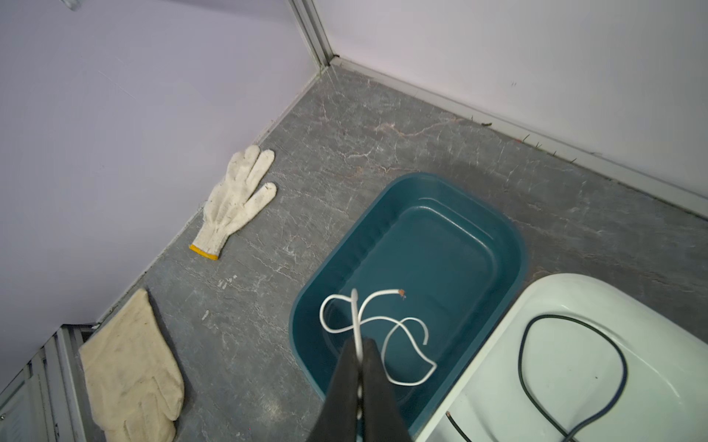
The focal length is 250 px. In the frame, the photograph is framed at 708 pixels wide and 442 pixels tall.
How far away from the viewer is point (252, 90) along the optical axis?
19.64 inches

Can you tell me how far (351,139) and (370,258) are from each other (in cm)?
20.3

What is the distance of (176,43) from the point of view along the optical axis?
38.3 centimetres

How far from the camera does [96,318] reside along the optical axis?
0.495 metres

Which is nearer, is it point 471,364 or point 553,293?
point 471,364

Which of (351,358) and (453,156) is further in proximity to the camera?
(453,156)

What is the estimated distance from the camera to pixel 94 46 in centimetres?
32.5

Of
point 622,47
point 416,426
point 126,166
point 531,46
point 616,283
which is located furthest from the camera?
point 126,166

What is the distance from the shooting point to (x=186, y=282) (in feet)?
1.387

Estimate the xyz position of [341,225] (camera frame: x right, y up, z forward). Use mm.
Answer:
(-25, -18, 375)

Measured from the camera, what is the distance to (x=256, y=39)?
461 millimetres

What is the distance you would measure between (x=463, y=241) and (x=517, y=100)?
203 millimetres

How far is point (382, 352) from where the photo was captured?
0.292 meters

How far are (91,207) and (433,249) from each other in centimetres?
53.3

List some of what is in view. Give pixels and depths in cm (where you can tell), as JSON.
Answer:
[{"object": "white cable", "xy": [382, 293]}, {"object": "blue tub", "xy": [509, 237], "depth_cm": 24.7}]

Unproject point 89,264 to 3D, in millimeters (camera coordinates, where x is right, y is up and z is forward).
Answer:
(-473, -86, 436)

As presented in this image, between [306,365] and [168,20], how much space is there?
48.5cm

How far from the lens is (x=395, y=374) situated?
280mm
